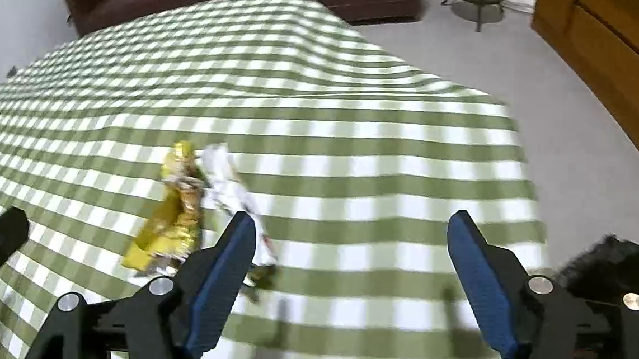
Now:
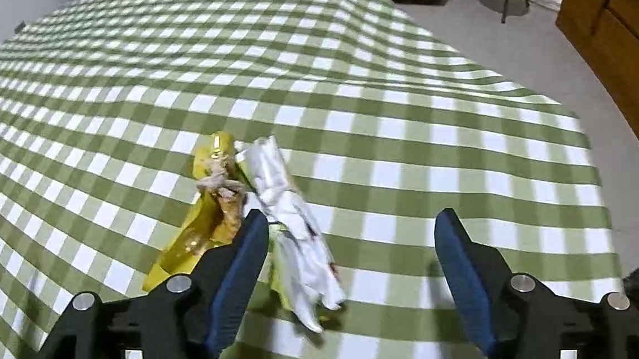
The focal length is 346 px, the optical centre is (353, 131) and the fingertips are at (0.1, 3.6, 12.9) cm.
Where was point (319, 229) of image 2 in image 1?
[253, 208]
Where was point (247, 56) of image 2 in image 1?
[211, 83]
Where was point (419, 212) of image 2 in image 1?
[341, 194]
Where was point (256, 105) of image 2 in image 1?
[214, 121]
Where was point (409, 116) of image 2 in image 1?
[338, 118]
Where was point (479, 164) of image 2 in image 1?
[400, 151]
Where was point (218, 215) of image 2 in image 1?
[180, 204]
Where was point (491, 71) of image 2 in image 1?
[429, 74]
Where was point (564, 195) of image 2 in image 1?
[482, 173]
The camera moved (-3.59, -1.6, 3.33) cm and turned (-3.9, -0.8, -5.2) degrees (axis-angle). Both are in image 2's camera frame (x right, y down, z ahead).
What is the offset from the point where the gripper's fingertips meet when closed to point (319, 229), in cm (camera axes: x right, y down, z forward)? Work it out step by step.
Match in image 1: (253, 208)
Lens distortion: small
With the camera's turn undone = (253, 208) rotated by (3.9, 0.8, 5.2) degrees = (254, 174)
Parallax in x = 254 - 319 = -65 px
Pixels from centre = 254 - 353 = -99 px
Depth = (focal length * move right - pixels from centre * move ahead) / parallax = (346 * (-3.59) - (-99) * 3.33) / (-65) = (-1242.14 - (-329.67)) / (-65) = -912.47 / (-65) = 14.0 cm
Right of the camera = (x - centre x) * depth / focal length = (319 - 353) * 14.0 / 346 = -1.4 cm
Down from the camera = (y - centre y) * depth / focal length = (229 - 131) * 14.0 / 346 = 4.0 cm
From the fingertips = (right, down, depth) - fingertips = (-1.4, 4.0, 14.0) - (0.1, 3.6, 12.9) = (-1.5, 0.4, 1.1) cm
Between the fingers? maybe
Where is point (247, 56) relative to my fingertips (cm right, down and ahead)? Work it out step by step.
Match in image 1: (211, 83)
Lens distortion: too large to triangulate
Estimated depth ≈ 25.2 cm
Right of the camera ≈ -8.2 cm
Down from the camera ≈ -5.8 cm
From the fingertips = (right, down, depth) - fingertips = (-8.2, -5.8, 25.2) - (0.1, 3.6, 12.9) = (-8.3, -9.4, 12.3) cm
Between the fingers? no
